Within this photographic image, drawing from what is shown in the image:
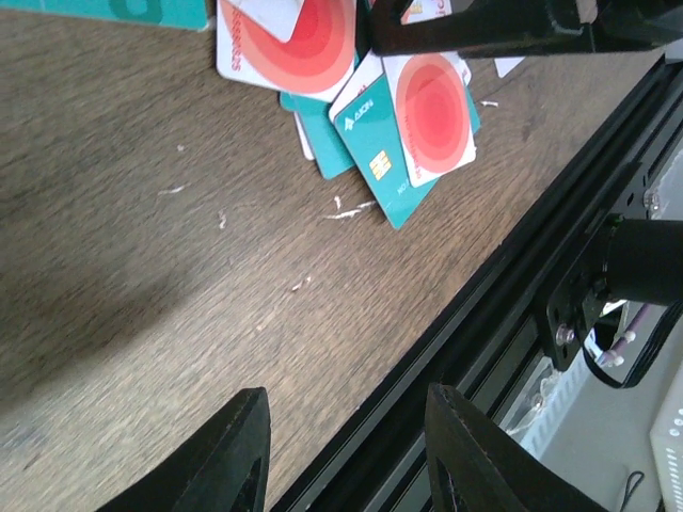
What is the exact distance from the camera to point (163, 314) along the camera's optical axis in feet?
0.421

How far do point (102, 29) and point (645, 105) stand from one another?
1.471 feet

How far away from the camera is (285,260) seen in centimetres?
15.4

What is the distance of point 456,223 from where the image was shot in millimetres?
217

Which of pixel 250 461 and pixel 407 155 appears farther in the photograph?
pixel 407 155

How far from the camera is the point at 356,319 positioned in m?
0.180

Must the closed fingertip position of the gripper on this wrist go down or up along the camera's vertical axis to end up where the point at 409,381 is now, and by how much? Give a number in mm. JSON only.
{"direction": "down", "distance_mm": 29}

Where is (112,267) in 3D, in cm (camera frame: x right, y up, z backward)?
(-6.6, -0.2, -11.8)

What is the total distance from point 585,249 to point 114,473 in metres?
0.303

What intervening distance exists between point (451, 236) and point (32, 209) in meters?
0.174

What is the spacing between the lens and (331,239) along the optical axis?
0.546 ft

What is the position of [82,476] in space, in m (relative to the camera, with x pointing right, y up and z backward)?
(-0.076, -0.062, -0.119)

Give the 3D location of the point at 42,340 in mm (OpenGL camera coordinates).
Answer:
(-80, -21, -109)

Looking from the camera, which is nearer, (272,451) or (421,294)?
(272,451)

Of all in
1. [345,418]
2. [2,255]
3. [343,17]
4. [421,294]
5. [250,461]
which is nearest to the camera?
[250,461]

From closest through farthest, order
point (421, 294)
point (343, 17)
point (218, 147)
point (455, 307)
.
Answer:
1. point (218, 147)
2. point (343, 17)
3. point (421, 294)
4. point (455, 307)

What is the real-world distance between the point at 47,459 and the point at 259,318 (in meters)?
0.071

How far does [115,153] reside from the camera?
115 millimetres

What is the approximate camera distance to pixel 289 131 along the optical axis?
14.9 centimetres

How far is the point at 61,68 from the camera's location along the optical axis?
10.5 cm

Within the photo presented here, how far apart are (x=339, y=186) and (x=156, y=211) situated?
7.0 cm

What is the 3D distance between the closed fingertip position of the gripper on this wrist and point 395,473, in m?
0.132

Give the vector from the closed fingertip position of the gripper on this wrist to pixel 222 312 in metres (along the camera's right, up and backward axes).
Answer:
(-0.042, 0.017, -0.046)

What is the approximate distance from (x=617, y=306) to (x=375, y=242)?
301 mm

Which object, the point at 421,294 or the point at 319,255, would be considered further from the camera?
the point at 421,294

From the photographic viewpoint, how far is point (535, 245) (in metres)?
0.284

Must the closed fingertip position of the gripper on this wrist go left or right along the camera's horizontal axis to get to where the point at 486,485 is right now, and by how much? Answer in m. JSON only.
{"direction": "right", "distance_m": 0.019}
